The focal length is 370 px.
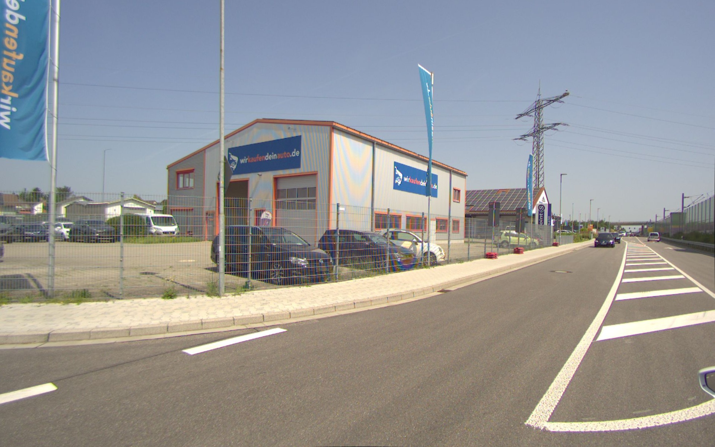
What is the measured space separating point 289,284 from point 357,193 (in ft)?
51.9

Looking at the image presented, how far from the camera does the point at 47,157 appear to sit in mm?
7391

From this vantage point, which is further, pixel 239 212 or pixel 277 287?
pixel 239 212

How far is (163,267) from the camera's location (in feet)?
39.4

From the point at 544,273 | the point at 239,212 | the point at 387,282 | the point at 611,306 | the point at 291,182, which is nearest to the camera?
the point at 611,306

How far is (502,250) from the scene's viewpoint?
23.3 metres

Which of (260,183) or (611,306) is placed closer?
(611,306)

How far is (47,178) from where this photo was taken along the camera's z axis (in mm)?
7254

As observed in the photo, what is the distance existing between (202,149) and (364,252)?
2448 cm

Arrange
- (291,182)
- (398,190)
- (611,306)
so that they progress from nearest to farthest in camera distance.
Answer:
1. (611,306)
2. (291,182)
3. (398,190)

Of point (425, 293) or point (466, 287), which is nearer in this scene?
point (425, 293)

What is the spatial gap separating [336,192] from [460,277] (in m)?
12.8

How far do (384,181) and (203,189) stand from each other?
1513cm

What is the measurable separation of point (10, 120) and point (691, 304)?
14.0 m

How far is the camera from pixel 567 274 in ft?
42.1

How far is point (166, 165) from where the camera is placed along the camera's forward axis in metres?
34.0

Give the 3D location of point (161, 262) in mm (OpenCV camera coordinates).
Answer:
(-7475, 1300, 13799)

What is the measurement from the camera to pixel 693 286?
33.3ft

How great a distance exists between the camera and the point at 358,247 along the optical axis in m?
10.8

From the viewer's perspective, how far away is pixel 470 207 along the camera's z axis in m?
61.3

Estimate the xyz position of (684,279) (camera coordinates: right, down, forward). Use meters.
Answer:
(10.30, 1.62, 11.65)

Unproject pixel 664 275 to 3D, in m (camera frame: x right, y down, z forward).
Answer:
(10.60, 1.64, 12.76)

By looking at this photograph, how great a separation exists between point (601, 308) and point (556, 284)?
11.2 ft
